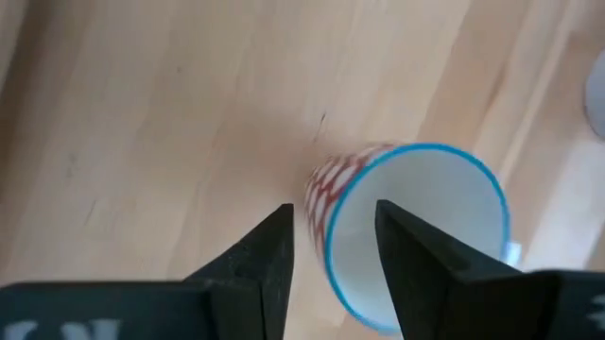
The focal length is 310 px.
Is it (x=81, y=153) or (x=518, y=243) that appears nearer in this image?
(x=81, y=153)

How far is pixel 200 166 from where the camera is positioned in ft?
0.661

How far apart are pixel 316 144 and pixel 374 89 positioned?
0.057 metres

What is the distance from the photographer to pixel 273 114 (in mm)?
206

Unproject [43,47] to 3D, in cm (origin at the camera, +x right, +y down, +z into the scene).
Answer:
(-14.9, -7.1, 17.8)

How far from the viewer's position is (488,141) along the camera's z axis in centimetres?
23.8

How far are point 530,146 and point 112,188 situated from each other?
1.013 feet

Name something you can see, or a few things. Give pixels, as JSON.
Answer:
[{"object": "sixth mug", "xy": [440, 194]}]

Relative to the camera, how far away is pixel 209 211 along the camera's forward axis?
0.206 meters

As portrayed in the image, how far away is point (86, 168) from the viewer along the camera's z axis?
7.45 inches

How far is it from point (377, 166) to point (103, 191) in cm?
16.9

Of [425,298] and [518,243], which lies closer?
[425,298]

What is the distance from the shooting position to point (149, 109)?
0.630ft

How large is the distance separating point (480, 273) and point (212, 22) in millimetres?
196

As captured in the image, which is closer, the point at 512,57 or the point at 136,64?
the point at 136,64

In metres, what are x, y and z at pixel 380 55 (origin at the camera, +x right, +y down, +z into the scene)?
(0.055, -0.079, 0.214)

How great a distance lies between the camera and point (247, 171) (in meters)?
0.207

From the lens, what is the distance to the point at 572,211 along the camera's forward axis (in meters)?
0.259
